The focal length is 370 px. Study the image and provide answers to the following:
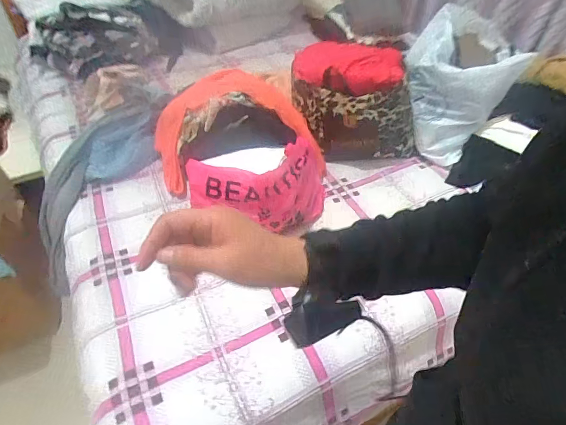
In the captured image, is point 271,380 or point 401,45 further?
point 401,45

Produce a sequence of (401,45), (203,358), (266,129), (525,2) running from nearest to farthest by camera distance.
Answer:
(203,358), (266,129), (401,45), (525,2)

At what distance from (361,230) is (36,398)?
1478 mm

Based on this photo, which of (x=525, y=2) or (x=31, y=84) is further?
(x=525, y=2)

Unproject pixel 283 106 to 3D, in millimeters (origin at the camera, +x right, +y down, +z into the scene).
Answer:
(1, -302, 1050)

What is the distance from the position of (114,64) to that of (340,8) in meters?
1.662

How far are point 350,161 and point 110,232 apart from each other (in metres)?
0.739

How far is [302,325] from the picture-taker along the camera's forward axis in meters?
0.310

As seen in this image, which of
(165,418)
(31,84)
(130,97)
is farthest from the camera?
(31,84)

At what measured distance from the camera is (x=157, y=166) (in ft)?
3.606

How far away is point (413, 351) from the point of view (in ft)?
2.744

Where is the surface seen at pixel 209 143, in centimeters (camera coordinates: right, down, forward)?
(-19.6, -18.5, 98.6)

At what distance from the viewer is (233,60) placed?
171.6cm

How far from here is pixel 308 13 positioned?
224.2 centimetres

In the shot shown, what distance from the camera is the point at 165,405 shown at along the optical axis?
635 mm

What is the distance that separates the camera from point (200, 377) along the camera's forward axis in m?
0.665

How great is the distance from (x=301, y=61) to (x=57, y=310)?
1.222 m

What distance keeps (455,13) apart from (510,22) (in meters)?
1.440

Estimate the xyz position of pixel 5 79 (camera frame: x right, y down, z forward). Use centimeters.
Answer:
(-129.1, -61.9, 171.8)

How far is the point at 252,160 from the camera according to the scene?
912mm

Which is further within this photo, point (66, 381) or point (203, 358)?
point (66, 381)

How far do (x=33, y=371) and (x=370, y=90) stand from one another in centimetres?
148.6

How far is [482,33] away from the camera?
1257 millimetres
